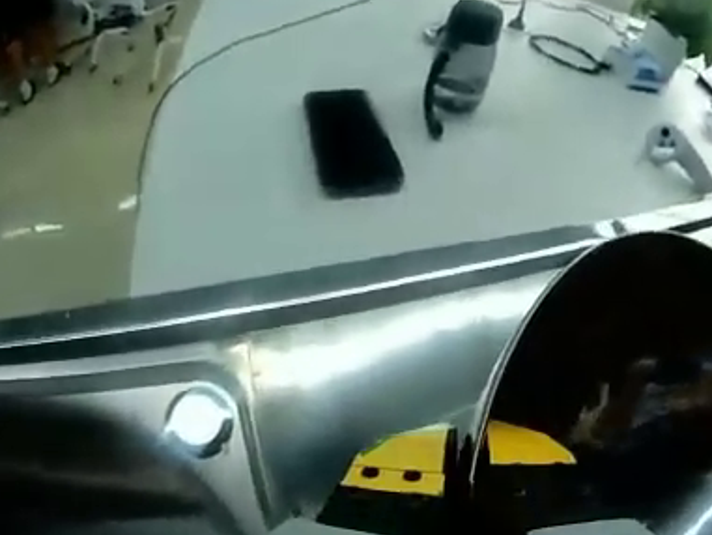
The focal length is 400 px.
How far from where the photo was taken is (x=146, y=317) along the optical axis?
0.21 meters

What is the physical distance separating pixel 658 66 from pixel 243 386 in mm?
953

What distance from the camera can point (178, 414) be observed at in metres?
0.19

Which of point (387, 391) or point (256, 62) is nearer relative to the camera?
point (387, 391)

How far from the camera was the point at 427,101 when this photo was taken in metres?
0.42

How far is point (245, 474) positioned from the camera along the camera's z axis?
0.17 meters

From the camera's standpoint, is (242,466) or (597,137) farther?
(597,137)

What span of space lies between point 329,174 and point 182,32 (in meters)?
2.85

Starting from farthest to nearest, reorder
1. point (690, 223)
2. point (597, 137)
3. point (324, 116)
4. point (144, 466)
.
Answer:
point (597, 137)
point (324, 116)
point (690, 223)
point (144, 466)

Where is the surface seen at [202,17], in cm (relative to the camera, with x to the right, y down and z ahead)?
(-32.5, -46.3, 61.5)

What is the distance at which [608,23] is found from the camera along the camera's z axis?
95.4cm

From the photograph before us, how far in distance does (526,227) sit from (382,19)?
1.713ft

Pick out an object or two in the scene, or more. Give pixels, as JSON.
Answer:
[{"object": "sink", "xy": [38, 513]}]

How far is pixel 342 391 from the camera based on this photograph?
200mm

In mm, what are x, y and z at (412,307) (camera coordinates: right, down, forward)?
(32, 23, 230)

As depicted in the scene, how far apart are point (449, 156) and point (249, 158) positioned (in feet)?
0.66

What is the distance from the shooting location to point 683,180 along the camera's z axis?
0.42m

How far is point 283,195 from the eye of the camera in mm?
340
